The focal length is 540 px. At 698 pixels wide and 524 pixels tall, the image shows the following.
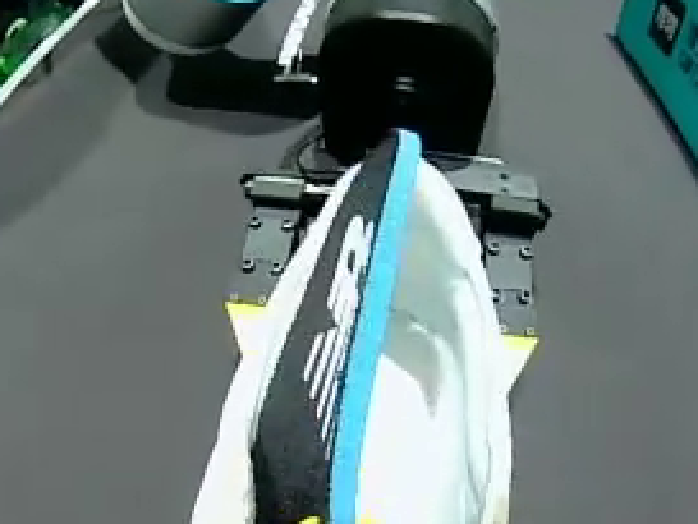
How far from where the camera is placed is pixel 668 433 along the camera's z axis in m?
0.223

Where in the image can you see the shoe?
[451, 364]

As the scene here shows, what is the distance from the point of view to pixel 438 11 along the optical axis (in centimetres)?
17.3

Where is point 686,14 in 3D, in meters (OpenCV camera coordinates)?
(0.284, -0.219, 0.361)

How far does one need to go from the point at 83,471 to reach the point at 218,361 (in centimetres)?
8.4

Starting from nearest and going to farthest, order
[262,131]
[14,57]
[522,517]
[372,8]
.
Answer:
[372,8]
[522,517]
[262,131]
[14,57]

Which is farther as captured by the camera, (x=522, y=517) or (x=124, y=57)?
(x=124, y=57)

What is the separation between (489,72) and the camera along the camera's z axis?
7.32 inches

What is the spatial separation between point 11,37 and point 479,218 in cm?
206.4

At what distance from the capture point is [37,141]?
1.279ft

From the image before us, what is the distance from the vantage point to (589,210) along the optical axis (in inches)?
12.79

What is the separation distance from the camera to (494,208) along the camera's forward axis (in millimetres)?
215

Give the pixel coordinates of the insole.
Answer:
[364, 285]

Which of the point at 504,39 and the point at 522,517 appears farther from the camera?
the point at 504,39

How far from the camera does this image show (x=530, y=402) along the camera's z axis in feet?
0.778

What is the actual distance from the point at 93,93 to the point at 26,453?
33.7 cm

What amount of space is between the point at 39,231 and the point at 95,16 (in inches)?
15.89

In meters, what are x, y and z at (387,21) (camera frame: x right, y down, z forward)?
(0.013, -0.082, 0.172)

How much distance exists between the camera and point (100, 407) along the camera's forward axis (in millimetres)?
234
